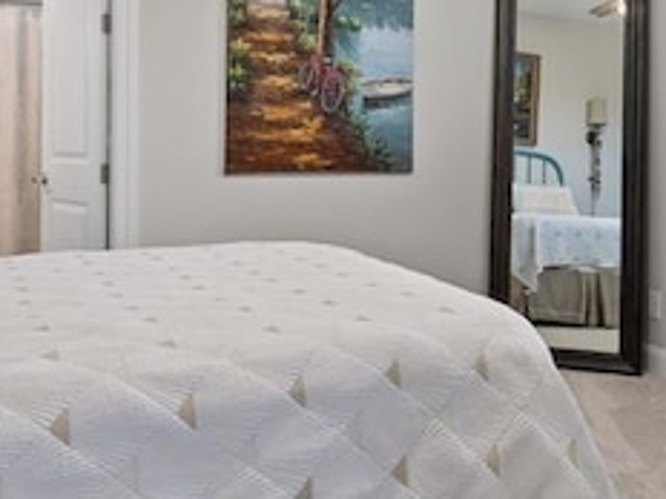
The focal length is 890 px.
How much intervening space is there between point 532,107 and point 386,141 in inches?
30.9

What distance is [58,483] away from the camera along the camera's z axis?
1.42 metres

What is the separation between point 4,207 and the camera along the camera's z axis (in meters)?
5.77

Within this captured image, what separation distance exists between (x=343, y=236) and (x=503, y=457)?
105 inches

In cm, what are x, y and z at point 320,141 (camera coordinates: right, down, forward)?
(-5, -52, 419)

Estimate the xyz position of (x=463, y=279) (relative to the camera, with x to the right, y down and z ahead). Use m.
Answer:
(0.69, 0.14, 4.63)

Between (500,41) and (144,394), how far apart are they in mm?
3455

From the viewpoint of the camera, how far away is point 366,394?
1.61 meters

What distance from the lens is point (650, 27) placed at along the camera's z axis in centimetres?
417

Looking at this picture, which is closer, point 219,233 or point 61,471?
point 61,471

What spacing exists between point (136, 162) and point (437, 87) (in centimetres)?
151

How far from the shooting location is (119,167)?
3857 millimetres

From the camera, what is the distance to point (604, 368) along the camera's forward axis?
4367 millimetres

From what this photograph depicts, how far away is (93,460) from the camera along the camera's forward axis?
1.44 meters

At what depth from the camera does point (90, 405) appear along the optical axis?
57.2 inches

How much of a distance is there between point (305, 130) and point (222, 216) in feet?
1.79

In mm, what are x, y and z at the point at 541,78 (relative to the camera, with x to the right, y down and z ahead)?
(1072, -878, 4391)

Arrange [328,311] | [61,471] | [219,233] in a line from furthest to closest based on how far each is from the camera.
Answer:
[219,233], [328,311], [61,471]

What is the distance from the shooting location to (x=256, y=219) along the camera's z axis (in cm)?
412

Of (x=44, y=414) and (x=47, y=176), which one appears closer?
(x=44, y=414)

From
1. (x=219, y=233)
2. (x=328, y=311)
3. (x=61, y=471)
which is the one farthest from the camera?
(x=219, y=233)

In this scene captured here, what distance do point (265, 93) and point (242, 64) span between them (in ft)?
0.54
